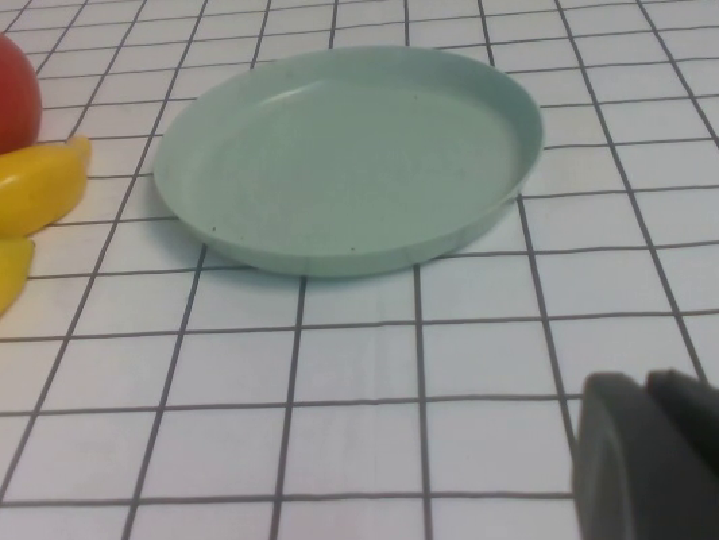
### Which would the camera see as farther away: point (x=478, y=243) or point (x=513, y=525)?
Point (x=478, y=243), I'd say.

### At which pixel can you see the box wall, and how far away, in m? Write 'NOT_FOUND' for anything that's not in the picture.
NOT_FOUND

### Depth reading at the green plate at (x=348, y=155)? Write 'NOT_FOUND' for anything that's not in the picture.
The green plate at (x=348, y=155) sits about 0.429 m away.

